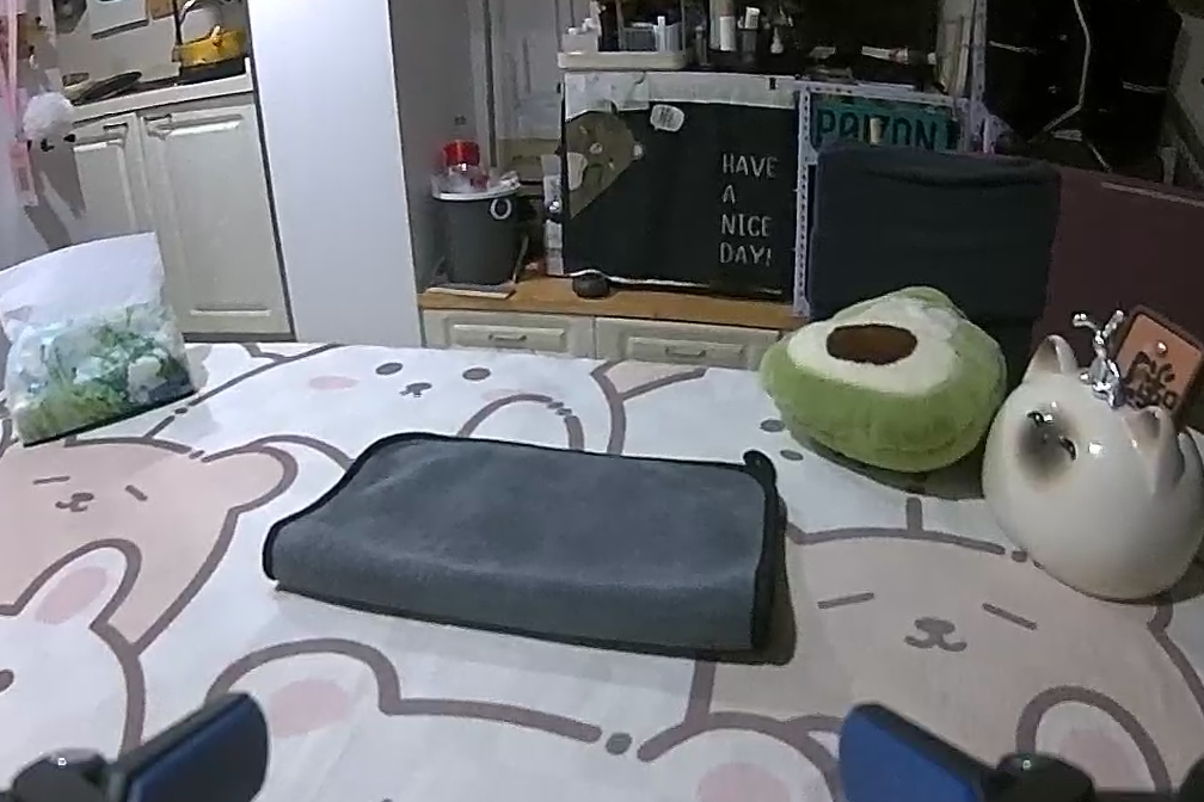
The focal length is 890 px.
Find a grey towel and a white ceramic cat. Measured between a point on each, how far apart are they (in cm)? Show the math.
Grey towel: pixel (486, 535), depth: about 54.7 cm
White ceramic cat: pixel (1097, 486), depth: about 45.8 cm
Difference in the image plane: about 36.5 cm
Depth difference = 54.7 - 45.8 = 8.9 cm
Straight-line distance = sqrt(difference in the image plane^2 + depth difference^2) = sqrt(36.5^2 + 8.9^2) = 37.6 cm
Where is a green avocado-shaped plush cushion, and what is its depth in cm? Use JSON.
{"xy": [898, 384], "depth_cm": 56.0}
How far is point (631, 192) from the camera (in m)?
2.229
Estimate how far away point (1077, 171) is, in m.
1.637
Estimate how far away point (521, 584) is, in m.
0.490
